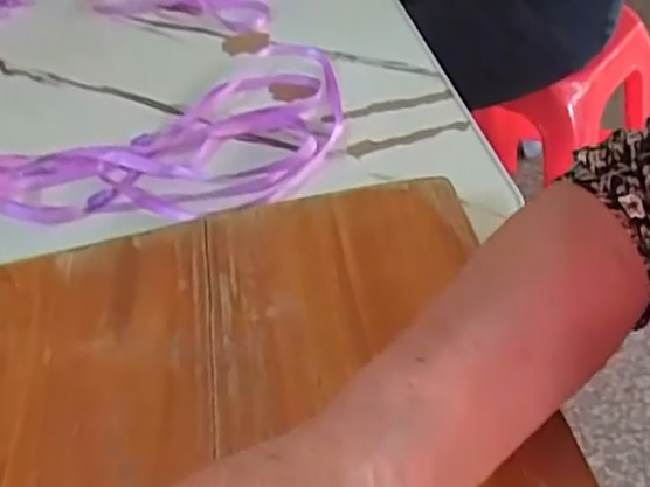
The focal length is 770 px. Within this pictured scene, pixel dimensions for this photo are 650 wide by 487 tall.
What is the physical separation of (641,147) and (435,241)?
0.421 ft

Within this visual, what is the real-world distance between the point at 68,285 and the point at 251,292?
0.334 ft

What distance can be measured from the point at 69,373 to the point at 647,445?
39.02 inches

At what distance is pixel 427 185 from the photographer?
1.484 feet

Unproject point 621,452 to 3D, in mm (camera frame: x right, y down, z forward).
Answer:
(449, 318, 1129)

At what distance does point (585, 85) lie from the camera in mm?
1109

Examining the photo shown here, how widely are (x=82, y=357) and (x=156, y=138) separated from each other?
255 mm

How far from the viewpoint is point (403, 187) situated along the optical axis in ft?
1.479

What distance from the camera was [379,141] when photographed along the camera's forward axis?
566mm

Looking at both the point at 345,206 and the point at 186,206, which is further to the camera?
the point at 186,206

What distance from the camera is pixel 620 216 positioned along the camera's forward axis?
1.022 feet

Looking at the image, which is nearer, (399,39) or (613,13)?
(399,39)

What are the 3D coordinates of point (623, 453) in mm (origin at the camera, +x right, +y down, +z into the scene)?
(452, 320, 1127)

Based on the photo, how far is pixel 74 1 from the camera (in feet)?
2.776

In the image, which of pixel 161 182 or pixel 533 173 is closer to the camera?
pixel 161 182

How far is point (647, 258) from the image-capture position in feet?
1.012

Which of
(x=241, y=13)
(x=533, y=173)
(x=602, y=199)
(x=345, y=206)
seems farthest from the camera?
(x=533, y=173)

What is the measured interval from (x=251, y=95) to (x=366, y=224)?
25.6 centimetres

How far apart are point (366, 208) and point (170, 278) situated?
0.113m

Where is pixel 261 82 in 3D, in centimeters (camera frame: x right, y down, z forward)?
(-5.1, -13.4, 65.0)

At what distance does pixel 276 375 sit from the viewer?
1.176ft

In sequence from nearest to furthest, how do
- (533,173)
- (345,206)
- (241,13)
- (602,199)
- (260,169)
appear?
(602,199)
(345,206)
(260,169)
(241,13)
(533,173)

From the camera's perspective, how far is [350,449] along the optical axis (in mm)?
201
